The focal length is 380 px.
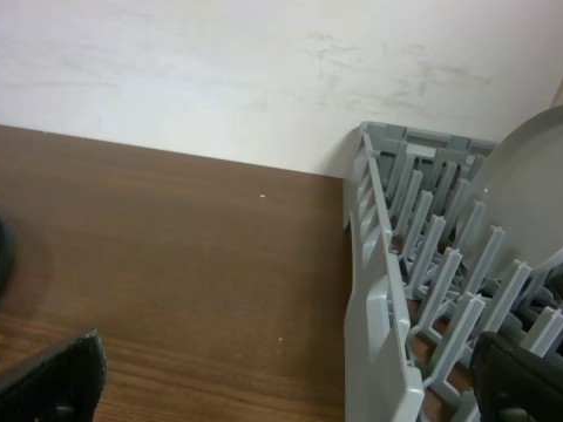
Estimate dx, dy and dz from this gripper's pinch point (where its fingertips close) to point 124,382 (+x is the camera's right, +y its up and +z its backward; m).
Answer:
(-0.109, -0.085, -0.169)

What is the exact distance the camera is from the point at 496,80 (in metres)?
0.520

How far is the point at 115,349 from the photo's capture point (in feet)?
0.940

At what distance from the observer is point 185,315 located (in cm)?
32.4

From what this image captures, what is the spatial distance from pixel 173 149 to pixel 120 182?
12.9 cm

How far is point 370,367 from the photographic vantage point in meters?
0.231

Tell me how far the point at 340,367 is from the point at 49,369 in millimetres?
260

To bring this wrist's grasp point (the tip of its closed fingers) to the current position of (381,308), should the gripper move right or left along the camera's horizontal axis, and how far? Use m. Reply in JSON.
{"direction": "right", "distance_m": 0.066}

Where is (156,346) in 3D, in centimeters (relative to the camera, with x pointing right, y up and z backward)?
(-9.7, -10.5, -29.4)

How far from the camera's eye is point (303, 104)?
0.563m

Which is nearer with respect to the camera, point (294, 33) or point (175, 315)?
point (175, 315)

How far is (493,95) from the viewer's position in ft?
1.740

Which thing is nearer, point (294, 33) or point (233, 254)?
point (233, 254)

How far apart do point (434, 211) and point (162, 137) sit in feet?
1.402

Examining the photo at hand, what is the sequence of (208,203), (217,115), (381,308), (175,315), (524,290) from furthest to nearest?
1. (217,115)
2. (208,203)
3. (524,290)
4. (175,315)
5. (381,308)

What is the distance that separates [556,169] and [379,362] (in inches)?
11.10

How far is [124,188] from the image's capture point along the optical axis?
49.8 centimetres

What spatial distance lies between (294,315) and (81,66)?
0.494 m

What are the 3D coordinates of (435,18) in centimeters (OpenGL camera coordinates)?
(20.1, 25.1, -49.0)

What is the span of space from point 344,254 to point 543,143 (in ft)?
0.772

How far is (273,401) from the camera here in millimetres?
267

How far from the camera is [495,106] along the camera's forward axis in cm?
53.8

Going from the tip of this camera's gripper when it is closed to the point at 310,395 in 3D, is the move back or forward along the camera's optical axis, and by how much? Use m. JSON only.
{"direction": "forward", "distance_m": 0.179}

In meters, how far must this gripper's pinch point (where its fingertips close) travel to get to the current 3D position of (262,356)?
0.219

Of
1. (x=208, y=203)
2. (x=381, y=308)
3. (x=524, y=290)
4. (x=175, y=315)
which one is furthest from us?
(x=208, y=203)

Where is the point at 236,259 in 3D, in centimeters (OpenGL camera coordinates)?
(-4.7, -5.1, -40.1)

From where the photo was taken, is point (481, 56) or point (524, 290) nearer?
point (524, 290)
